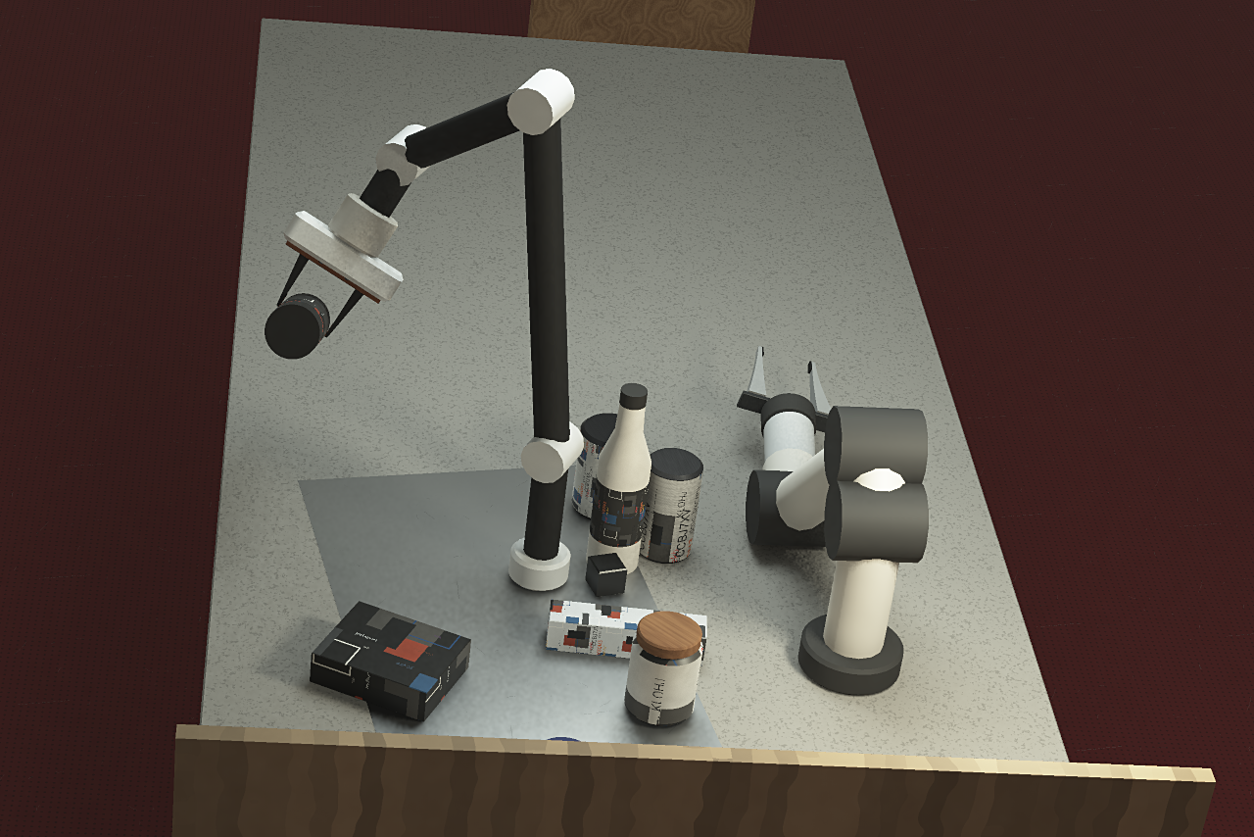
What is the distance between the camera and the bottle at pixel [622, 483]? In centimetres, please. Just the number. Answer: 319
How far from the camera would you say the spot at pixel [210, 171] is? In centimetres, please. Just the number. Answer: 571
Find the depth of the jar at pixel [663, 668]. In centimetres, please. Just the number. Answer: 298
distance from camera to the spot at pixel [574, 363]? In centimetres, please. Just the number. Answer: 365
